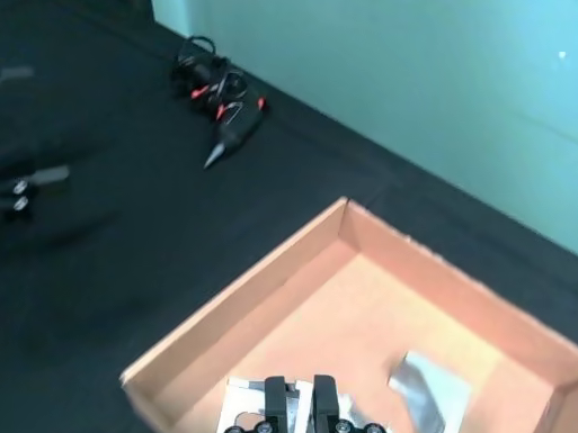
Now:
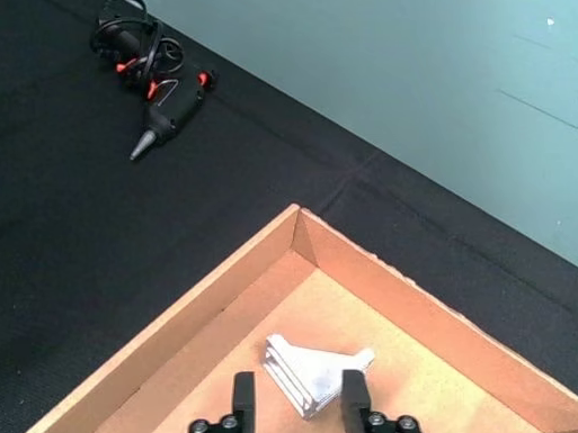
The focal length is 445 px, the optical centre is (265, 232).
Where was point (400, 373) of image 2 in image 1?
[430, 334]
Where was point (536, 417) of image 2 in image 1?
[545, 371]
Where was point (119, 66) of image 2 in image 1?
[194, 94]
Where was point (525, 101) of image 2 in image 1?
[542, 124]
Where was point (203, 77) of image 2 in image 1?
[261, 101]
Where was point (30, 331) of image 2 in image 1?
[135, 293]
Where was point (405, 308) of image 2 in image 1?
[433, 282]
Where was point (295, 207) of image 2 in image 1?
[343, 200]
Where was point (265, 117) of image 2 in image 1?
[312, 134]
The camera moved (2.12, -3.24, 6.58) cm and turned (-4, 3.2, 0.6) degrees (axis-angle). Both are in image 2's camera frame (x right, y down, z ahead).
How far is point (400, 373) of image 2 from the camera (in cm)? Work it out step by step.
Same point in image 1: (430, 334)
Lens distortion: small
Without the rotation = (430, 334) rotated by (4, -3.2, -0.6) degrees = (401, 299)
Shift in y = 299 - 373 = -74 px
Pixels from centre = 299 - 232 = 67 px
Depth = (focal length * move down - pixels from centre * move ahead) / shift = (445 * (-3.24) - 67 * 6.58) / (-74) = (-1441.8 - 440.86) / (-74) = -1882.66 / (-74) = 25.4 cm
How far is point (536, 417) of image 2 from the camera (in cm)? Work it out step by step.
Same point in image 1: (545, 371)
Lens distortion: small
Without the rotation = (545, 371) rotated by (4, -3.2, -0.6) degrees = (508, 331)
Shift in y = 331 - 417 = -86 px
Pixels from centre = 331 - 232 = 99 px
Depth = (focal length * move down - pixels from centre * move ahead) / shift = (445 * (-3.24) - 99 * 6.58) / (-86) = (-1441.8 - 651.42) / (-86) = -2093.22 / (-86) = 24.3 cm
